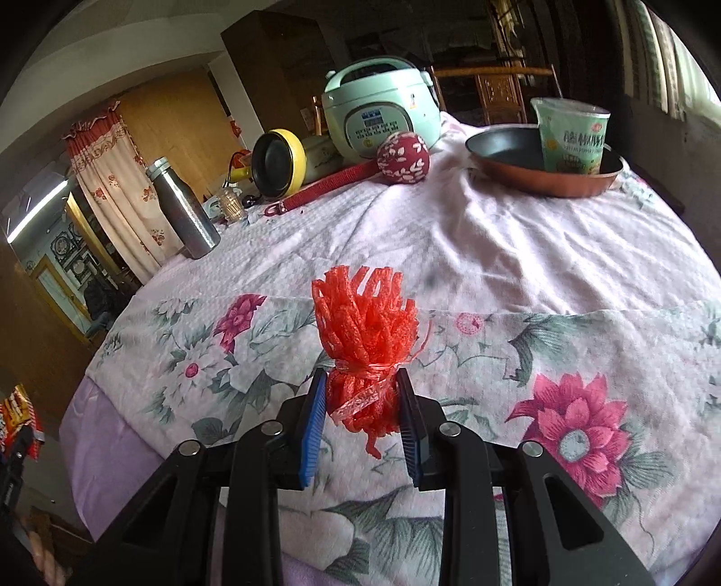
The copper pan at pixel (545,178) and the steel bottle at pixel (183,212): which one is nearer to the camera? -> the copper pan
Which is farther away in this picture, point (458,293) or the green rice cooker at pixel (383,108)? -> the green rice cooker at pixel (383,108)
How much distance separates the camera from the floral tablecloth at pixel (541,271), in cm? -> 19.4 cm
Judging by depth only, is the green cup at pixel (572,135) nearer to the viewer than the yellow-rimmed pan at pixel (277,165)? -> yes
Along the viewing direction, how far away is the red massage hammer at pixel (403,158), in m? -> 0.352 m
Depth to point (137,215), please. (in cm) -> 133.2 cm
